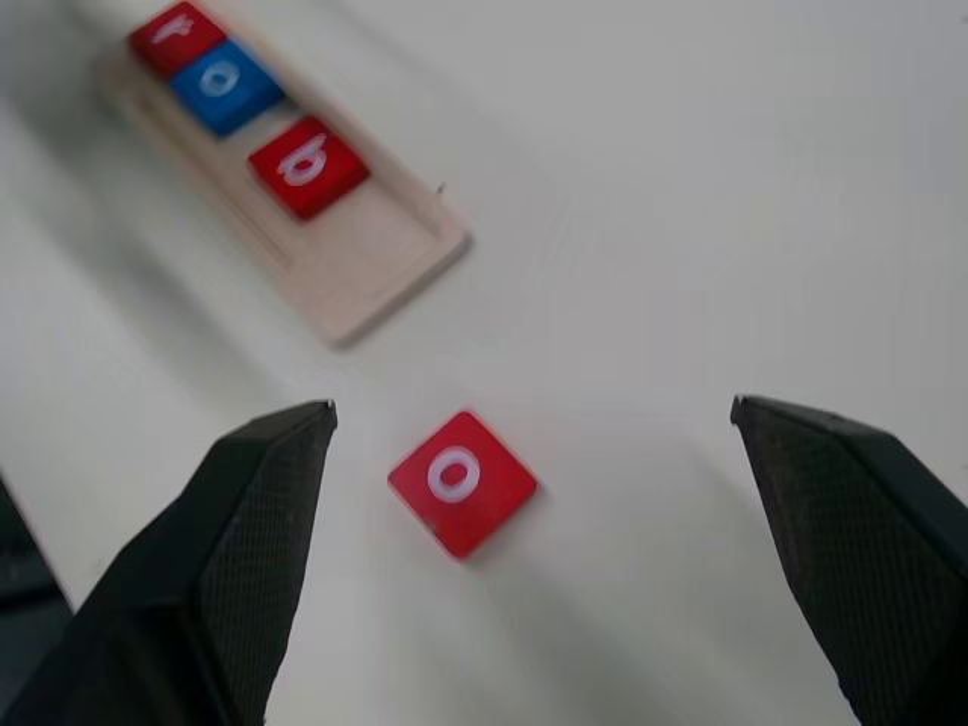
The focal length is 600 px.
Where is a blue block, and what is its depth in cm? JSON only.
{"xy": [227, 89], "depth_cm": 21.8}
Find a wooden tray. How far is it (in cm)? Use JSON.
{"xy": [344, 265], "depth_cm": 20.0}
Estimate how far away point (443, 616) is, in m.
0.16
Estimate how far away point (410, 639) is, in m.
0.16
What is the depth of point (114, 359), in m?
0.19
